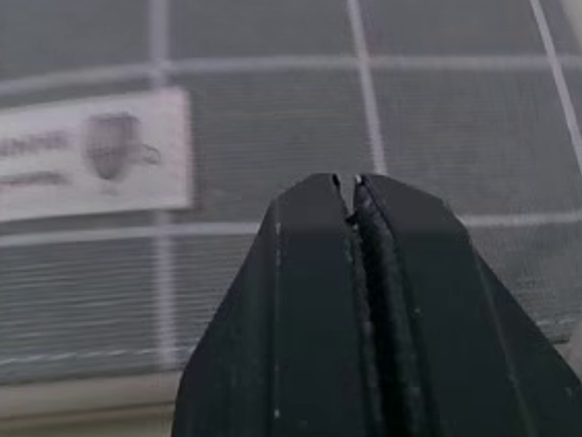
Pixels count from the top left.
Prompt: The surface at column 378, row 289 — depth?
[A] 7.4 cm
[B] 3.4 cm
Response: A

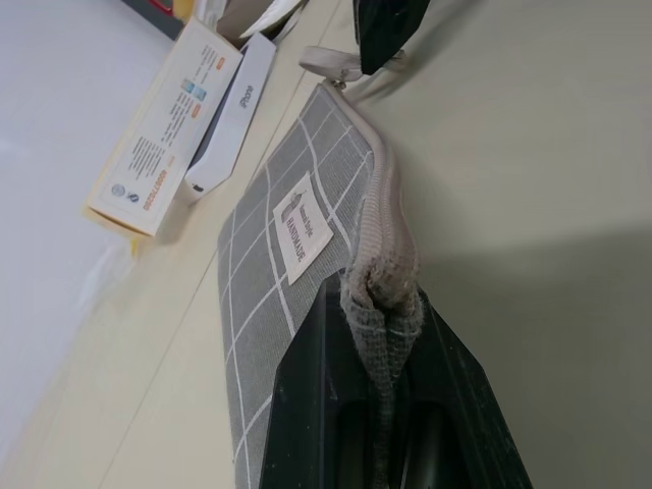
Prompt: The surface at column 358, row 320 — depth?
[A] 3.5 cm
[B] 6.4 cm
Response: B

